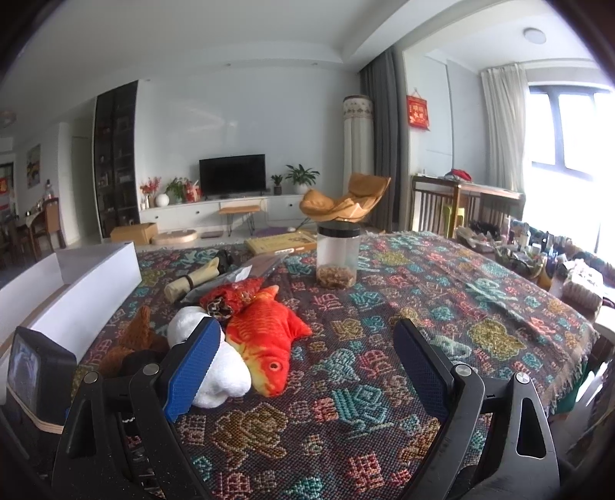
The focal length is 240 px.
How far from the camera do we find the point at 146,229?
243.8cm

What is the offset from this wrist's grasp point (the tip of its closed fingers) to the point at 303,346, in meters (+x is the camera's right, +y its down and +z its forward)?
(-0.001, 0.087, 0.173)

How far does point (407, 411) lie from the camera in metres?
0.190

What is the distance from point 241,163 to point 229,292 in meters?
2.883

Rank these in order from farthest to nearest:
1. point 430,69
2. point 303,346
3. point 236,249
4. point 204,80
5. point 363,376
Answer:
point 204,80, point 430,69, point 236,249, point 303,346, point 363,376

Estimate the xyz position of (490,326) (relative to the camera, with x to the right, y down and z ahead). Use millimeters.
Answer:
(313, 120, 293)

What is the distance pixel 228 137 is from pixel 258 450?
10.518ft

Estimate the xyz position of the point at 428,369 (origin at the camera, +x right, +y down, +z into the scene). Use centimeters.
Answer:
(4.7, 4.3, 7.4)

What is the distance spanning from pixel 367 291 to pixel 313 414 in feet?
0.924

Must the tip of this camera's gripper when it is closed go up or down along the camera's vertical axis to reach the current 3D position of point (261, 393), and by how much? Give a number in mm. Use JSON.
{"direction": "down", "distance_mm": 99}

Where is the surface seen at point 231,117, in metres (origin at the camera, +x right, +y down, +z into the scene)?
(-0.950, -1.794, 2.631)

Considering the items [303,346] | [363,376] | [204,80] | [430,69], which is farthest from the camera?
[204,80]

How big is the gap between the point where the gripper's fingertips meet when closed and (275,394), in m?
0.129

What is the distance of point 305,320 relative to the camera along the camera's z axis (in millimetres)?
360

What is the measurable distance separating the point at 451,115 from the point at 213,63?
3.163m

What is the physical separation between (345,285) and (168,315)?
33.5 cm

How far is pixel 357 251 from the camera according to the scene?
446 mm

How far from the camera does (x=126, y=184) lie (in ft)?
8.162

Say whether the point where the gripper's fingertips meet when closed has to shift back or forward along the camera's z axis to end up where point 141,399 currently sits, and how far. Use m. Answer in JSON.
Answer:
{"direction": "back", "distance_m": 0.077}

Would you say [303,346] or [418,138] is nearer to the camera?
[303,346]

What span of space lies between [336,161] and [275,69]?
161.5 centimetres

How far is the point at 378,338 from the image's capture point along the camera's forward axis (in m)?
0.312

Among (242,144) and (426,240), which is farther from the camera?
(242,144)

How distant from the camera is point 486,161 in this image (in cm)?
246.2

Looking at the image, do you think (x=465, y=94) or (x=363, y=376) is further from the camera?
(x=465, y=94)

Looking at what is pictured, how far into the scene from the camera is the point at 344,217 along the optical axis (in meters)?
2.052

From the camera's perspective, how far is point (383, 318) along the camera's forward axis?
35.0 cm
